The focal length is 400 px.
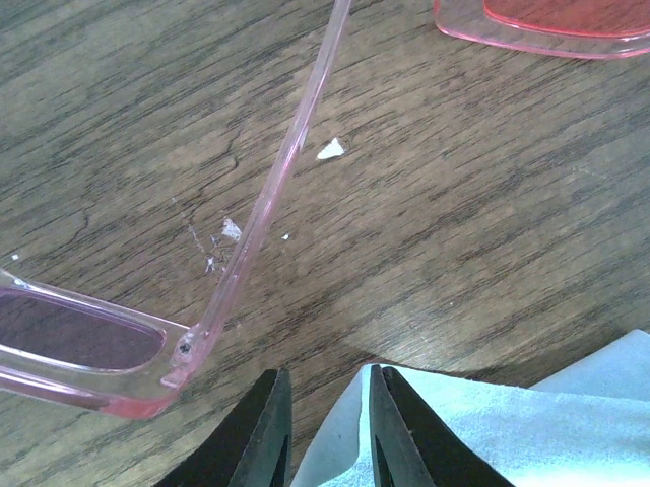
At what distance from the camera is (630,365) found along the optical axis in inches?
4.61

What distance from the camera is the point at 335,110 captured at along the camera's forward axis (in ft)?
0.376

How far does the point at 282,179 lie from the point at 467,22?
71mm

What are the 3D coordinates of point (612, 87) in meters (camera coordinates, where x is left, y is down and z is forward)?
(-0.086, -0.049, 0.120)

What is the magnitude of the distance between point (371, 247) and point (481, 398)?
0.054 metres

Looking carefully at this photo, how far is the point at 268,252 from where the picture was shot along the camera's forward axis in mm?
115

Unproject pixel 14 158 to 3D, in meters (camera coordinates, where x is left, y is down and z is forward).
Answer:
(0.087, -0.025, 0.109)

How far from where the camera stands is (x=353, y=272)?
11.7 centimetres

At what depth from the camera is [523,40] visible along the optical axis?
117 millimetres

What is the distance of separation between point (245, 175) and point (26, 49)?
0.068 meters

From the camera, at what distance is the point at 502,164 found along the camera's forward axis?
119 mm

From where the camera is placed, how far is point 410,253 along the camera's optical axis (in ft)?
0.387

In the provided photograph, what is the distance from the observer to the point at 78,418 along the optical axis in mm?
114

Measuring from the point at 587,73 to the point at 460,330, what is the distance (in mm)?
87

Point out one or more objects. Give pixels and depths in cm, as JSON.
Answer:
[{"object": "tabletop", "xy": [457, 203], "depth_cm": 11.8}, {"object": "sunglasses", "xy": [254, 213], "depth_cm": 11.4}]
